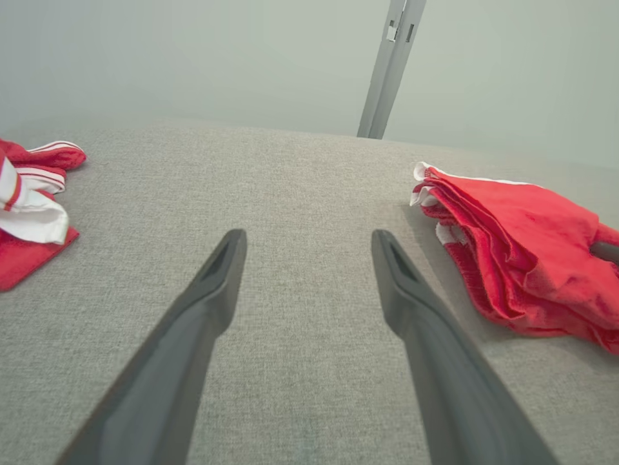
nearer the camera, the surface at <600, 298> or the surface at <123, 160>: The surface at <600, 298>.
nearer the camera, the surface at <212, 224> or the surface at <92, 92>: The surface at <212, 224>.
nearer the camera, the surface at <475, 184> or the surface at <474, 152>: The surface at <475, 184>.
distance the surface at <600, 298> to the surface at <123, 160>: 40cm.
the surface at <149, 133> camera range: 36cm.
